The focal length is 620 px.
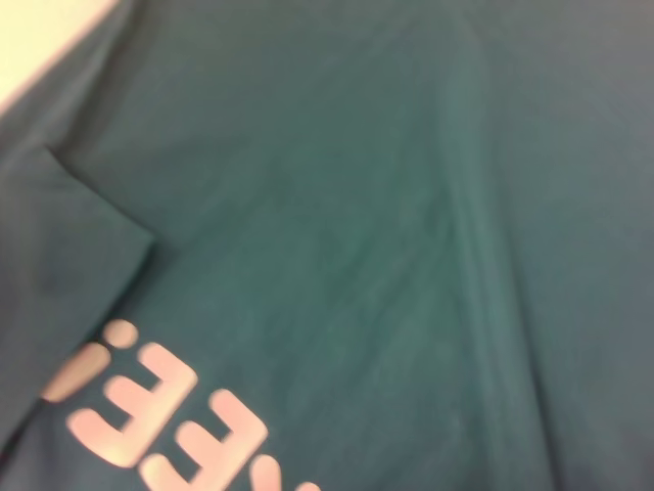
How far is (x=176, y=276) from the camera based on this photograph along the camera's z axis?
0.320 m

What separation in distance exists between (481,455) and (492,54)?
0.854 feet

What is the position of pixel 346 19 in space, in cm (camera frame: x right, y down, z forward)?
(0.9, -15.4, 42.1)

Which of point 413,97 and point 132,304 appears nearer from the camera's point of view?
point 132,304

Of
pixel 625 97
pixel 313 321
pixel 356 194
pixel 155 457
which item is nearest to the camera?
pixel 155 457

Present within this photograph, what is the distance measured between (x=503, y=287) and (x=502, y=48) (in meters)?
0.184

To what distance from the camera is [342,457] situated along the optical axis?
283 mm

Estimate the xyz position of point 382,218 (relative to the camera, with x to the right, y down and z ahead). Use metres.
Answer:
(0.028, -0.017, 0.347)

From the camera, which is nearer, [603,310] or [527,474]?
[527,474]

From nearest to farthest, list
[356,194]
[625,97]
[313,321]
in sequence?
[313,321]
[356,194]
[625,97]

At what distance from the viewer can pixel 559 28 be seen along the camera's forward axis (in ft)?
1.422

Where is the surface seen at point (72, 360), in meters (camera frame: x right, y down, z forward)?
(-0.123, 0.053, 0.295)

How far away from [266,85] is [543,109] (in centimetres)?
17.5

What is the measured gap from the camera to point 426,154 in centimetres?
37.1

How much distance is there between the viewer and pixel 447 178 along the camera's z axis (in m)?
0.363

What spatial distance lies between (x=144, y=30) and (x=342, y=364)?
0.253 m

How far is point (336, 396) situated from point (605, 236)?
0.178 m

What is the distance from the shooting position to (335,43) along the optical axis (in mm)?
410

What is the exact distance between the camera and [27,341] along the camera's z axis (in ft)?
0.961

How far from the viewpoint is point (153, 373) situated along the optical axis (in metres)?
0.296

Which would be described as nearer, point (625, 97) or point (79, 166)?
point (79, 166)

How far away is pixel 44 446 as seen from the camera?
27.5 cm

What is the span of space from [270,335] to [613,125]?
0.835 ft
